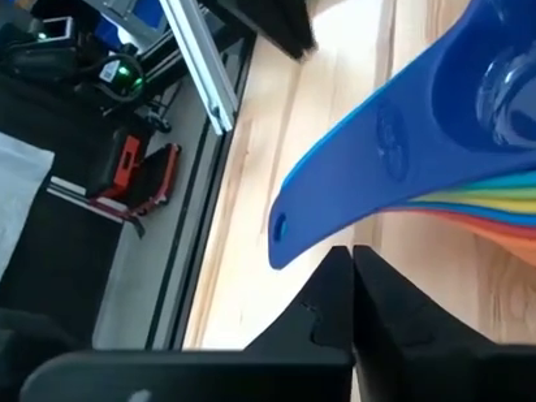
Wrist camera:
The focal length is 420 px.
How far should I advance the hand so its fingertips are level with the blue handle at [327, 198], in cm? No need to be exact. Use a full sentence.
The forward distance from the fingertips along the tool axis to the blue handle at [327, 198] is 3 cm.
